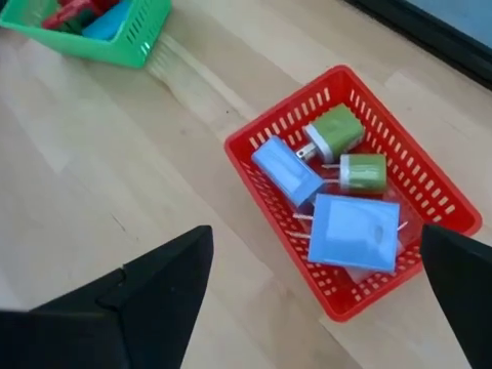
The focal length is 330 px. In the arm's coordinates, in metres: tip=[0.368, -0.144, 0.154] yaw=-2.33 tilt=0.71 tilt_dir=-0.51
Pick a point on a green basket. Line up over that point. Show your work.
Green basket: pixel (85, 24)
Spot straight below the gripper: (342, 266)
Offset right in the image ≈ -0.279 m
Offset up in the image ≈ 0.270 m
Image right, in the arm's axes = (cos(yaw), sin(yaw)) = (cos(-2.33), sin(-2.33)) = (-0.688, -0.725)
Image up, in the arm's axes = (-sin(yaw), cos(yaw)) = (0.725, -0.688)
Move = offset right × image right + offset up × image up = -0.279 × (-0.688, -0.725) + 0.270 × (0.725, -0.688) = (0.388, 0.017) m
Target = tip + move = (0.368, -0.144) + (0.388, 0.017) = (0.756, -0.127) m
Length of the move = √(0.388² + 0.017²) = 0.388 m
Lined up already (within 0.02 m)? 0.388 ≥ 0.02, so no
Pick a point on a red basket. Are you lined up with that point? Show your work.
Red basket: pixel (358, 185)
Spot straight below the gripper: (342, 266)
Offset right in the image ≈ 0.012 m
Offset up in the image ≈ 0.061 m
Image right, in the arm's axes = (cos(yaw), sin(yaw)) = (cos(-2.33), sin(-2.33)) = (-0.688, -0.725)
Image up, in the arm's axes = (-sin(yaw), cos(yaw)) = (0.725, -0.688)
Move = offset right × image right + offset up × image up = 0.012 × (-0.688, -0.725) + 0.061 × (0.725, -0.688) = (0.036, -0.051) m
Target = tip + move = (0.368, -0.144) + (0.036, -0.051) = (0.404, -0.195) m
Length of the move = √(0.036² + (-0.051)²) = 0.062 m
Lined up (within 0.02 m)? 0.062 ≥ 0.02, so no
